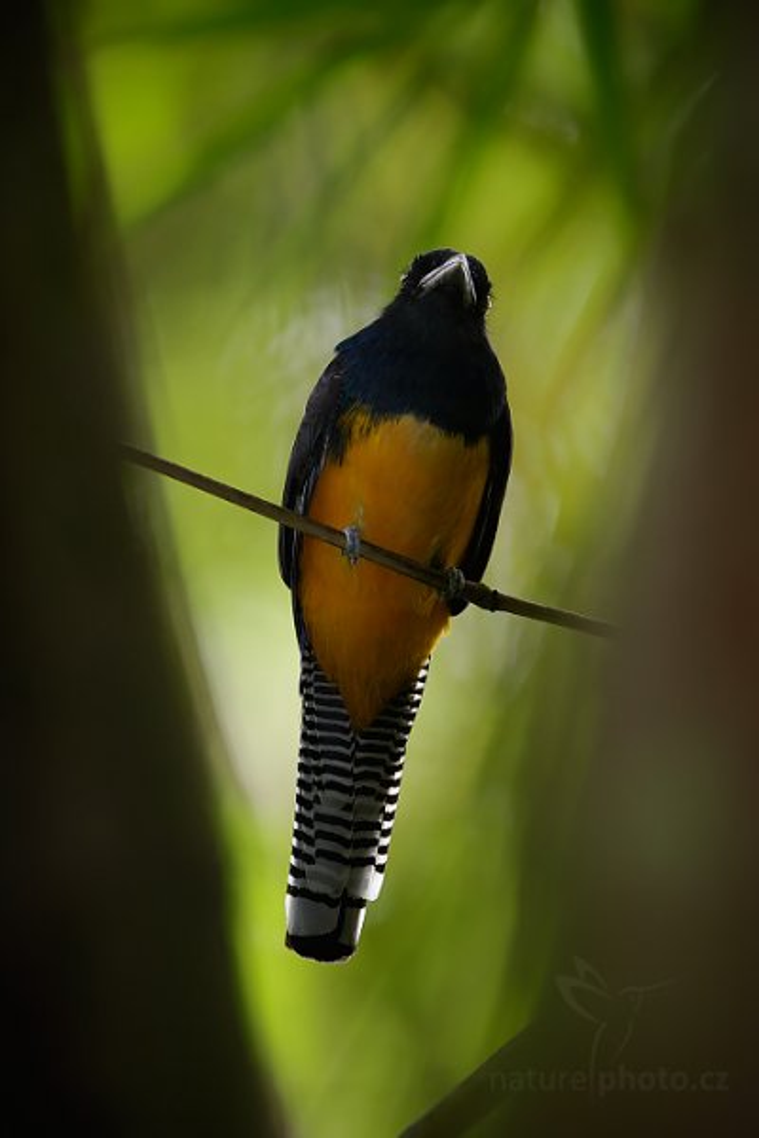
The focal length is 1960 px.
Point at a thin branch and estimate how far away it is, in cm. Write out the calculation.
Location: (367, 549)
Edges: (120, 450), (610, 636)
Apparent size = sqrt((610 - 120)^2 + (636 - 450)^2) = 524 px
True size ≈ 14.5 cm
Depth = focal length * true size / apparent size = 1960 * 14.5 / 524 = 54.2 cm
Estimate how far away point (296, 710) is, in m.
0.654
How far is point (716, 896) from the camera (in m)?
0.420
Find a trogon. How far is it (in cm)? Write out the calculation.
Location: (359, 613)
Edges: (314, 954), (439, 249)
Apparent size = sqrt((439 - 314)^2 + (954 - 249)^2) = 716 px
True size ≈ 24.0 cm
Depth = focal length * true size / apparent size = 1960 * 24.0 / 716 = 65.7 cm
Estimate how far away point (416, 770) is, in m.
0.638
